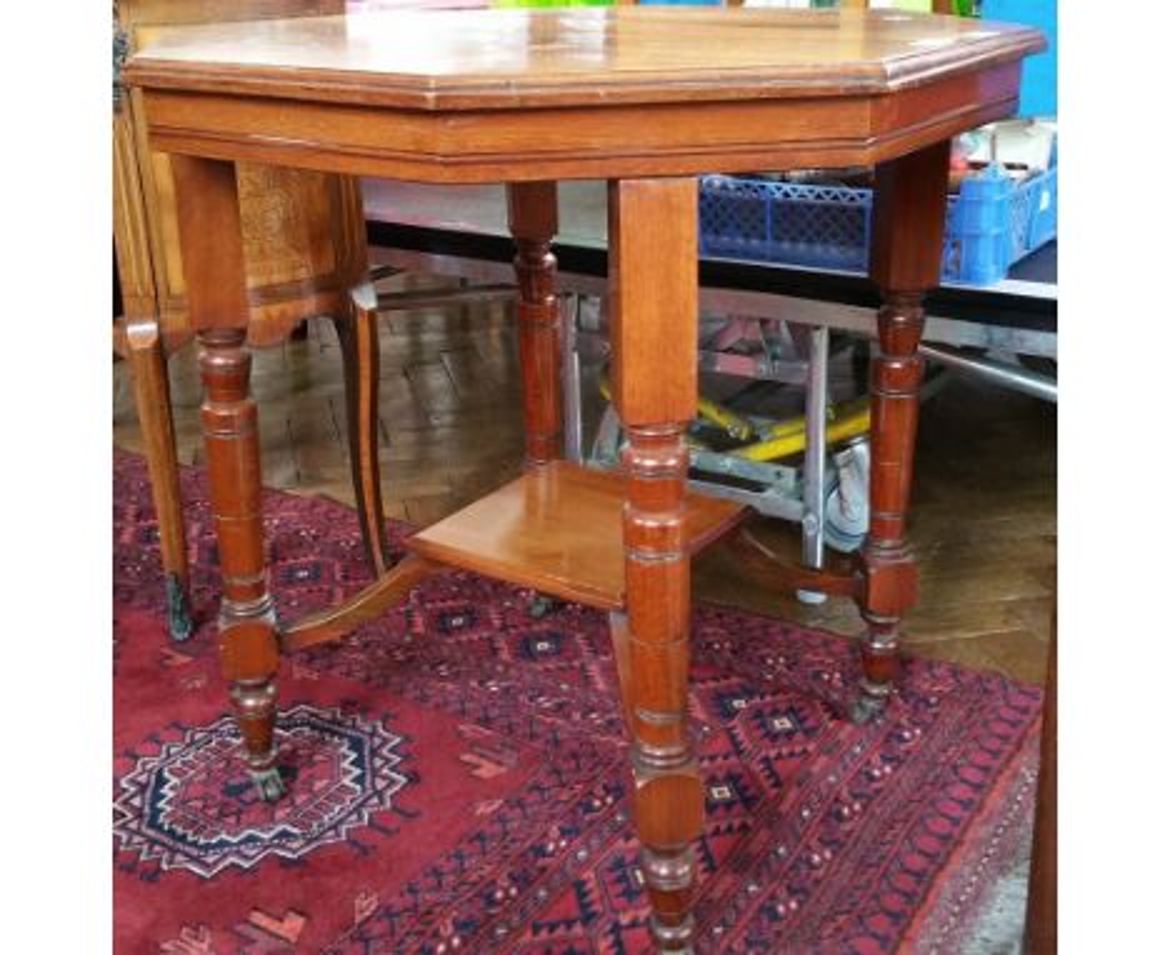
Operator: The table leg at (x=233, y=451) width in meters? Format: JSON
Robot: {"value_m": 0.05}
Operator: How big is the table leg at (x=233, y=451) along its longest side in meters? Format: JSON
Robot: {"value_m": 0.69}
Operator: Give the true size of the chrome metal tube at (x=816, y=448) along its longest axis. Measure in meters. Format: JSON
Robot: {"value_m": 0.32}
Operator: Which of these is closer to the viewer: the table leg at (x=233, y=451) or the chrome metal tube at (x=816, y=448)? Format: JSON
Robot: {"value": "table leg"}
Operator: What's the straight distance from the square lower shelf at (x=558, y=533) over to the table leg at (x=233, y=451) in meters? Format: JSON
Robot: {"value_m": 0.39}
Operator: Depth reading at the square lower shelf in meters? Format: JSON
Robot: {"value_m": 2.26}
